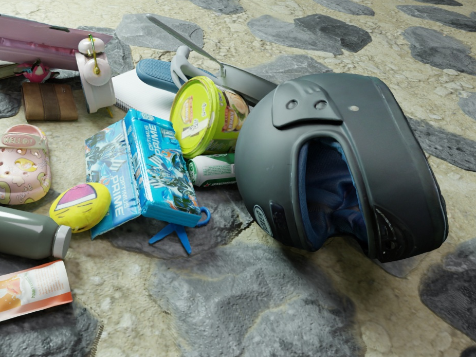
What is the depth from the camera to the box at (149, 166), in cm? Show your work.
Edge pixels: (132, 108), (132, 219)
Actual span parallel to the image plane ≈ 17.7 cm
Span in the image = 219 - 108 = 111 px
Focal length ≈ 470 px
Depth = focal length × actual span / span in the image = 470 × 17.7 / 111 = 74.9 cm
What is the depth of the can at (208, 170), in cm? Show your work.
Edge pixels: (188, 171), (234, 168)
Actual span parallel to the image plane ≈ 7.9 cm
Span in the image = √((234 - 188)² + (171 - 168)²) = 46 px
Depth = focal length × actual span / span in the image = 470 × 7.9 / 46 = 80.7 cm
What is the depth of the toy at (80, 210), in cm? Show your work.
Edge pixels: (50, 207), (109, 207)
Actual span parallel to the image plane ≈ 8.7 cm
Span in the image = 109 - 50 = 59 px
Depth = focal length × actual span / span in the image = 470 × 8.7 / 59 = 69.3 cm
